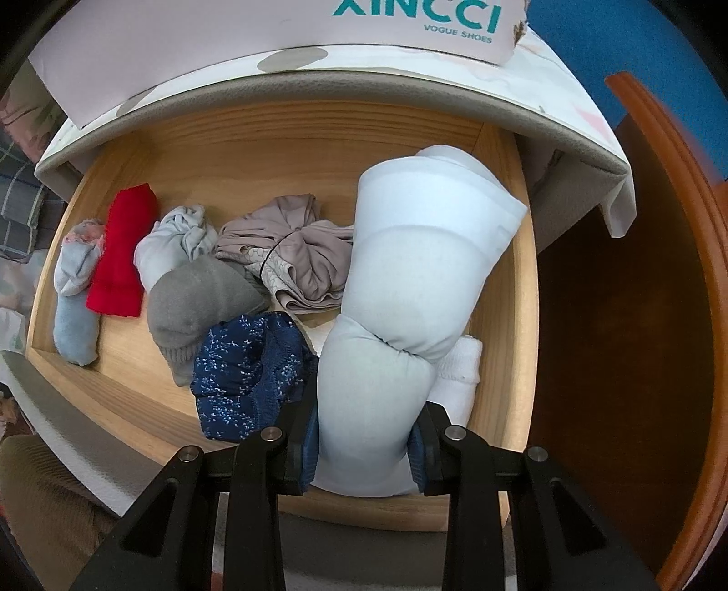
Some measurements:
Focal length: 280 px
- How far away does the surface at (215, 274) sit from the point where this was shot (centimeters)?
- 15 cm, roughly.
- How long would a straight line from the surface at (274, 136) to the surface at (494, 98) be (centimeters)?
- 24 cm
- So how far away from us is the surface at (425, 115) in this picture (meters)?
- I'd estimate 0.20 m.
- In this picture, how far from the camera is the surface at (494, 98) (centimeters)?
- That's 8 cm.
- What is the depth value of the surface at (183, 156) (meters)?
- The surface at (183, 156) sits about 0.24 m away.
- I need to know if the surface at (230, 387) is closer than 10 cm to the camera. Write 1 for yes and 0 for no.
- 0
